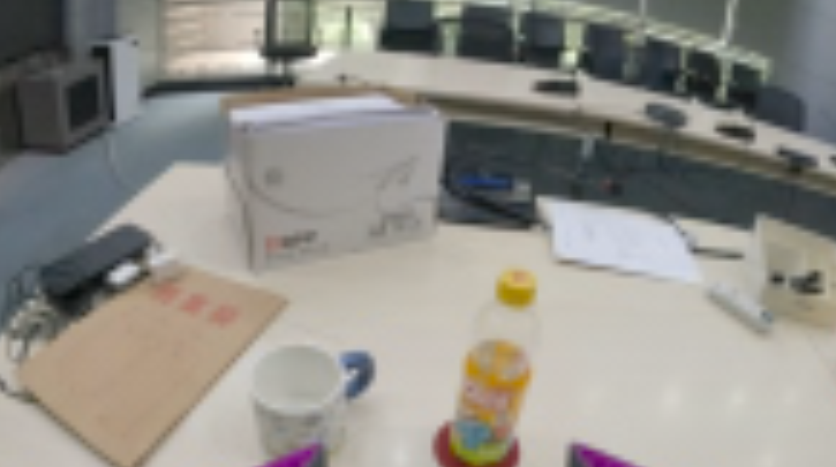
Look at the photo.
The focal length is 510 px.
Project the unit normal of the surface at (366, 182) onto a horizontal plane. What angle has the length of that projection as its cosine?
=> 2 degrees.
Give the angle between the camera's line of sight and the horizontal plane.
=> 29 degrees.
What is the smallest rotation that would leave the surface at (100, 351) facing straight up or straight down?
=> 5 degrees.
